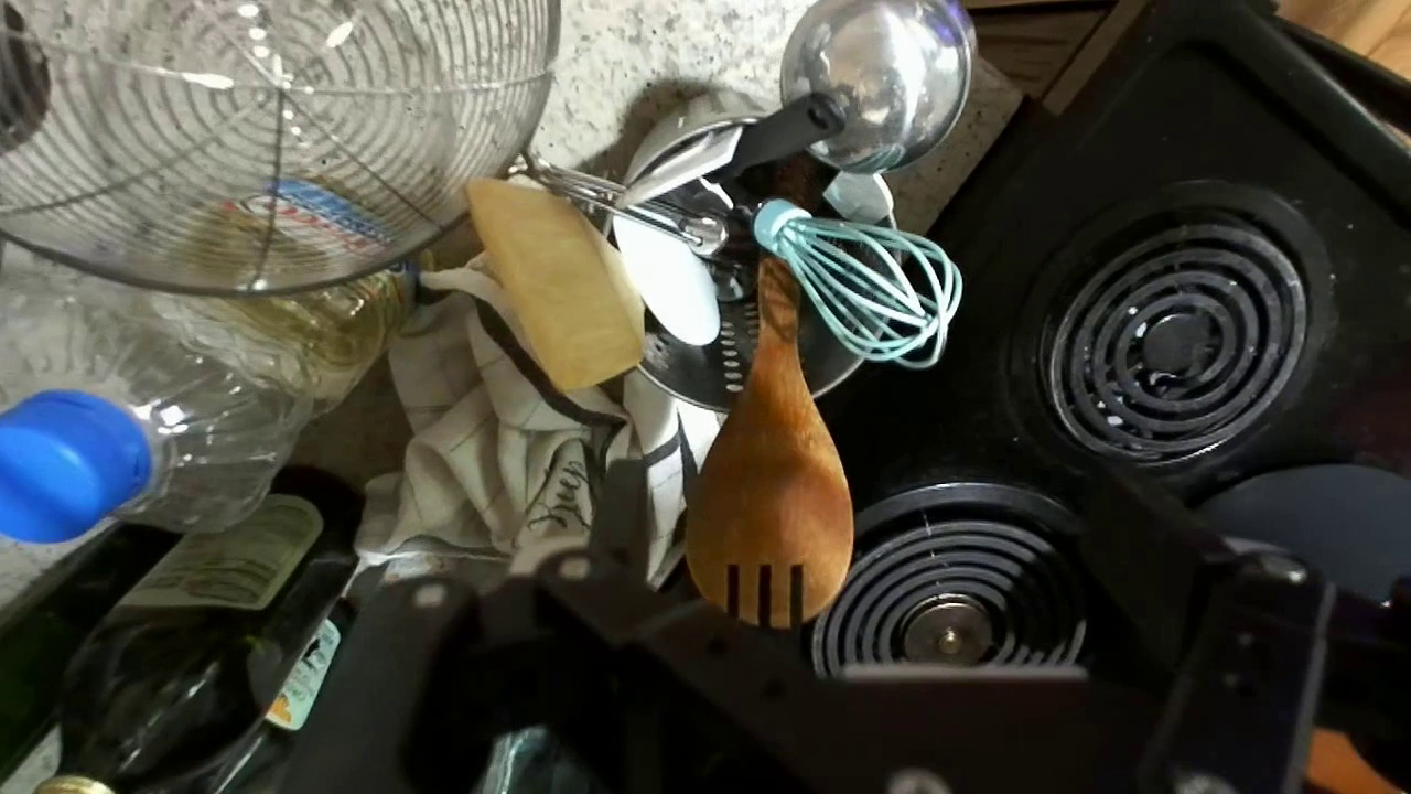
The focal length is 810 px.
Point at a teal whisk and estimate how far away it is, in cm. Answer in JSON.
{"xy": [872, 282], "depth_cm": 29.2}
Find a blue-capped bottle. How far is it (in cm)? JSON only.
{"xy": [72, 463], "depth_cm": 23.3}
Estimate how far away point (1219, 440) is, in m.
0.502
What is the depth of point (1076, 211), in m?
0.445
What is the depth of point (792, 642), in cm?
55.3
